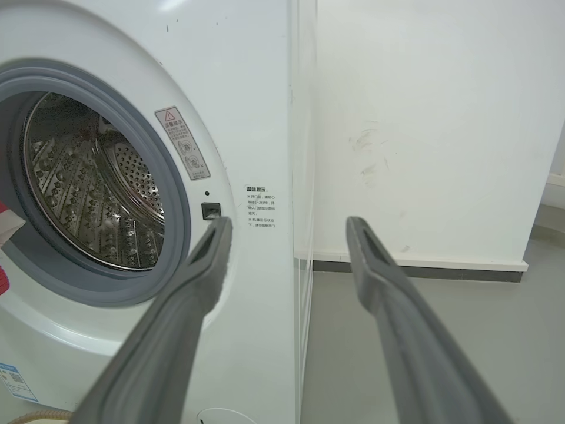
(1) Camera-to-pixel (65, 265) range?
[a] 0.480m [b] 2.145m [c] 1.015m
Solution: a
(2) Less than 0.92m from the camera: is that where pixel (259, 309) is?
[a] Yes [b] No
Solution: a
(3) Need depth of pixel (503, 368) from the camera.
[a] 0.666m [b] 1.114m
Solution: a
